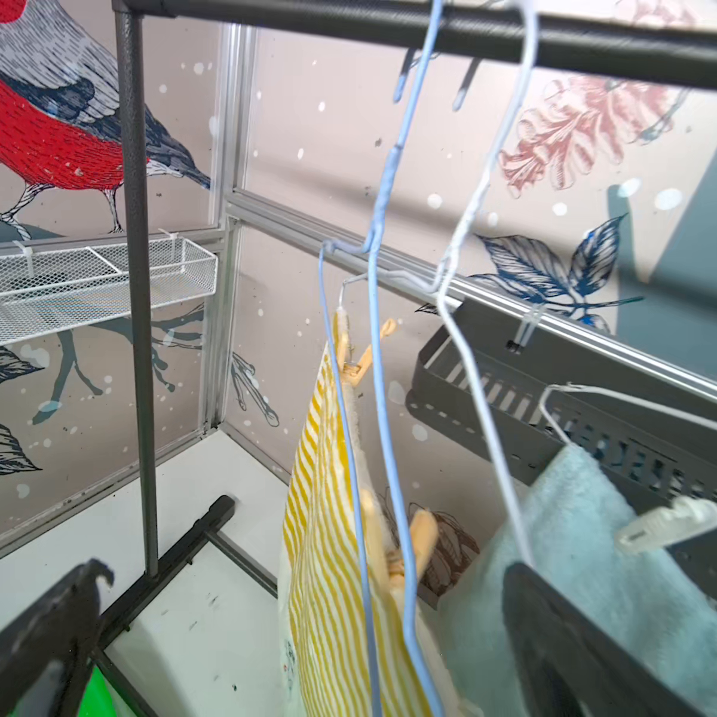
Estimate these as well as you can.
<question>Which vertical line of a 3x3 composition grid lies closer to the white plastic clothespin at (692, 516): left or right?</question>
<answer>right</answer>
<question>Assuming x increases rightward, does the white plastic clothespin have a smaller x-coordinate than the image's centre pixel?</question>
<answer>no</answer>
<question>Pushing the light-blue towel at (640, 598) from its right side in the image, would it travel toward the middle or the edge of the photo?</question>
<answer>the middle</answer>
